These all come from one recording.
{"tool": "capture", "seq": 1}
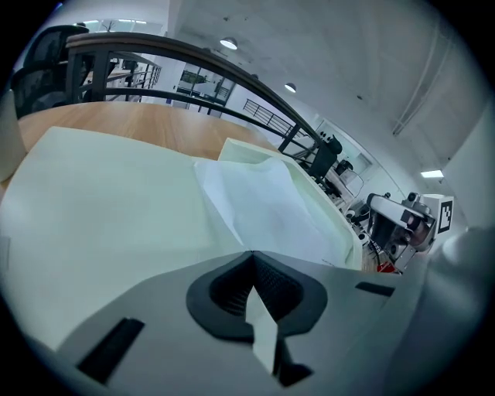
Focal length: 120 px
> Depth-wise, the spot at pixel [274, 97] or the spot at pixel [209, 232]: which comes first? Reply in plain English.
Of the spot at pixel [209, 232] and the spot at pixel [274, 97], the one nearer the lens is the spot at pixel [209, 232].
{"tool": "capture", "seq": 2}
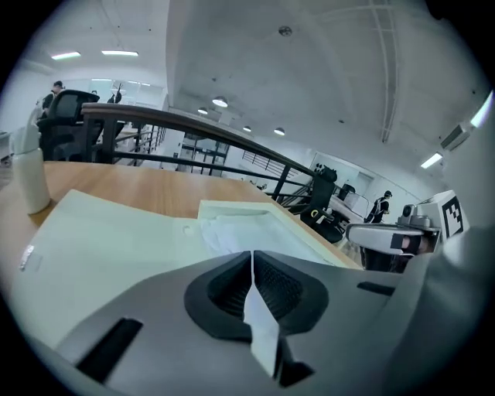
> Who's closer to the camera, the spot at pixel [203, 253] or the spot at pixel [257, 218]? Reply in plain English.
Out of the spot at pixel [203, 253] and the spot at pixel [257, 218], closest to the camera is the spot at pixel [203, 253].
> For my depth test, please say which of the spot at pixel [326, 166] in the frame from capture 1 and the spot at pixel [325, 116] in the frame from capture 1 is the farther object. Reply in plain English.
Of the spot at pixel [326, 166] in the frame from capture 1 and the spot at pixel [325, 116] in the frame from capture 1, the one sitting further away is the spot at pixel [325, 116] in the frame from capture 1.
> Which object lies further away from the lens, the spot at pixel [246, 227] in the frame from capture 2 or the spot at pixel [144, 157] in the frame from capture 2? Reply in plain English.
Of the spot at pixel [246, 227] in the frame from capture 2 and the spot at pixel [144, 157] in the frame from capture 2, the one sitting further away is the spot at pixel [144, 157] in the frame from capture 2.
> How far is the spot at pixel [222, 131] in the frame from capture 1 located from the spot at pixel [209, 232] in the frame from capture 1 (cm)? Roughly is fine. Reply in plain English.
The spot at pixel [222, 131] in the frame from capture 1 and the spot at pixel [209, 232] in the frame from capture 1 sit about 36 cm from each other.
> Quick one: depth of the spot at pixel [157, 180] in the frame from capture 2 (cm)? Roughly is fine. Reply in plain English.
The camera depth at the spot at pixel [157, 180] in the frame from capture 2 is 36 cm.
